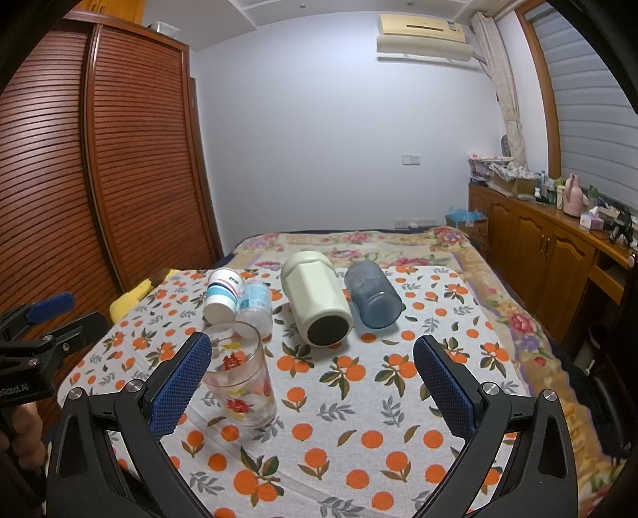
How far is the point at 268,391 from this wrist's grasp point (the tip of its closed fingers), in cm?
11.8

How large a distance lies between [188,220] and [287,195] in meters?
1.188

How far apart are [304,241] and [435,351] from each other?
139.3 centimetres

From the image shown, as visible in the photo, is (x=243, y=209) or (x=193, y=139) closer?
(x=193, y=139)

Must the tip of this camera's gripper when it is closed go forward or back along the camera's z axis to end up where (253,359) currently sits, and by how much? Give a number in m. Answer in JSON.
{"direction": "forward", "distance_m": 0.046}

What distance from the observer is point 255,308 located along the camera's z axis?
1.065 ft

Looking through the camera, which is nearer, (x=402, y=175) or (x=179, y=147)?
(x=179, y=147)

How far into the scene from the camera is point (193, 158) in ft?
3.945

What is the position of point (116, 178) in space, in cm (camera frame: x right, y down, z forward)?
(-77.9, -34.1, 69.8)

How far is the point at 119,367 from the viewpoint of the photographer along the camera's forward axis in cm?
27.5

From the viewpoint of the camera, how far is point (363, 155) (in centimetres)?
199.5

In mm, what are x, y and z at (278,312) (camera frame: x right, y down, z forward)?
(-57, 80, 399)

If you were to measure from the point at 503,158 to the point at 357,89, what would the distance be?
1.401 m

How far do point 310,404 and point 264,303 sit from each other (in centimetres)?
16.2

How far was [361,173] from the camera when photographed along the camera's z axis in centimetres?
206.7

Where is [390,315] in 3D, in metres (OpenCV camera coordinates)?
(0.109, 0.071, 0.325)

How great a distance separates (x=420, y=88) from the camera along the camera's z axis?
163.0 cm

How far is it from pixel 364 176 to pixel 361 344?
2018 millimetres

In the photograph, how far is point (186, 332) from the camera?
36.2cm

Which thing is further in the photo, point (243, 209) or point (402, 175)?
point (243, 209)

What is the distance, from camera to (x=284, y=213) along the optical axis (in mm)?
2322

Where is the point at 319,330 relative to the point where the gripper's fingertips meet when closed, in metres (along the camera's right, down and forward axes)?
(0.007, 0.046, 0.166)

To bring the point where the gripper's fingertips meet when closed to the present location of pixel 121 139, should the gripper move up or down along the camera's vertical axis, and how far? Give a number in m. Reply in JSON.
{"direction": "up", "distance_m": 0.555}

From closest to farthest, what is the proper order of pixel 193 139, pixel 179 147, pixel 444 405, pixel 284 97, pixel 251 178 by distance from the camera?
pixel 444 405
pixel 179 147
pixel 193 139
pixel 284 97
pixel 251 178

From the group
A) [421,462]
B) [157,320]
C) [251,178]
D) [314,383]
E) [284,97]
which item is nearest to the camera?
[421,462]

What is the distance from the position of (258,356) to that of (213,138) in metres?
2.486

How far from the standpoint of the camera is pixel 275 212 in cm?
233.0
